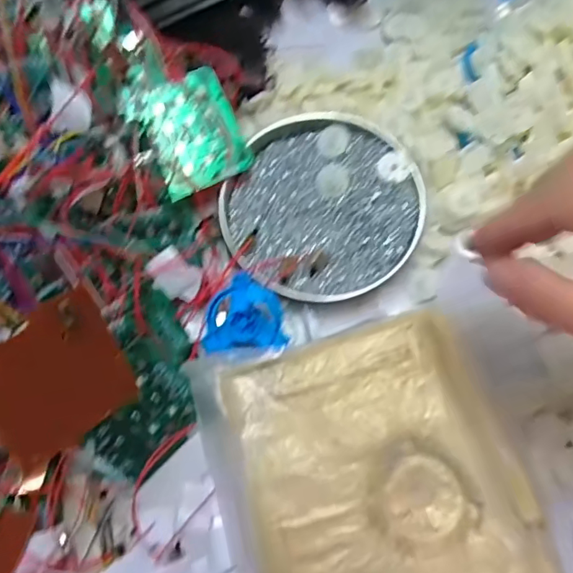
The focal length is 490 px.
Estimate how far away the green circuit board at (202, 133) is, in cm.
33.8
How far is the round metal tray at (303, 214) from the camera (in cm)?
34.6
